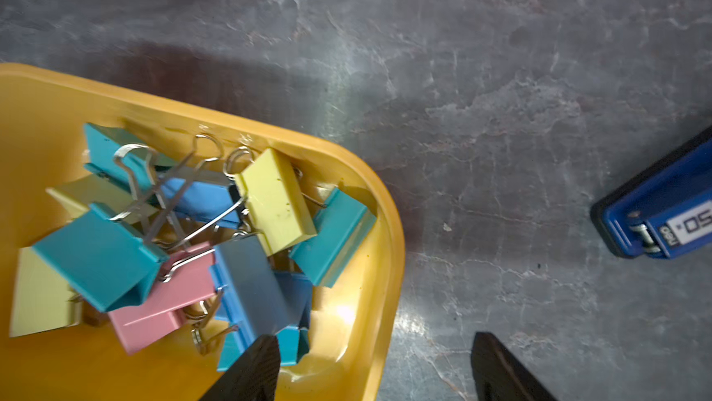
**Question:** How should the TCP move, along its own three axes, to reach the blue clip @ [345, 221] in inches? Reply in plain English.
**Answer:** It's 0.7 inches to the left, 0.0 inches up and 3.1 inches forward.

**Question:** What is the fingertip distance to the pink clip @ [145, 323] in inches? Reply in plain English.
**Answer:** I'd put it at 6.5 inches.

